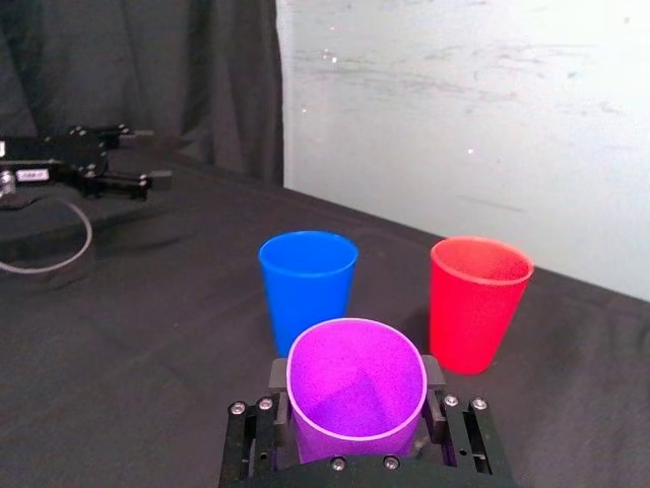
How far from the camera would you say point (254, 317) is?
0.333 meters

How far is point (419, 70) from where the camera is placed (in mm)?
725

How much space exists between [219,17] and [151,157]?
322 millimetres

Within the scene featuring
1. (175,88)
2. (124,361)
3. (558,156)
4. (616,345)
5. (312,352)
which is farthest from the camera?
(175,88)

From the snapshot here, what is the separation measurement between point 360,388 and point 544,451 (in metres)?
0.126

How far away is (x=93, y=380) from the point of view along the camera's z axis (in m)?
0.264

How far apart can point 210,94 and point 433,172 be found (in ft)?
1.660

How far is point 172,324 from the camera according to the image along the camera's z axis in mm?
320

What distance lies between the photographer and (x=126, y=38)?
0.735m

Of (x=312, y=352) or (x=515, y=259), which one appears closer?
(x=312, y=352)

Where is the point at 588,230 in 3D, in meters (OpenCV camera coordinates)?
(0.419, -0.033, 0.640)

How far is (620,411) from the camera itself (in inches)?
10.08

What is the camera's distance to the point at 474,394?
265 millimetres

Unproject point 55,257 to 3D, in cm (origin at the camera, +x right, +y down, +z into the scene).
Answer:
(-28.3, 0.8, 41.0)

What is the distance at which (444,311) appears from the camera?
264 millimetres

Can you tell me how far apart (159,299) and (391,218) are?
0.603 m

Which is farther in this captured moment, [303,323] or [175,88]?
[175,88]

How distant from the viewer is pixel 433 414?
0.154 meters

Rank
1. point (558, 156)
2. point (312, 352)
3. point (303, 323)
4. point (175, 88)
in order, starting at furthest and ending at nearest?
point (175, 88), point (558, 156), point (303, 323), point (312, 352)

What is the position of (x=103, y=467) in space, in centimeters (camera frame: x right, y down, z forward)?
(-12.0, 11.5, 21.1)

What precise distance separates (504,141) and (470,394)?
538mm

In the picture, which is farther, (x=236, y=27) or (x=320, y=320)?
(x=236, y=27)
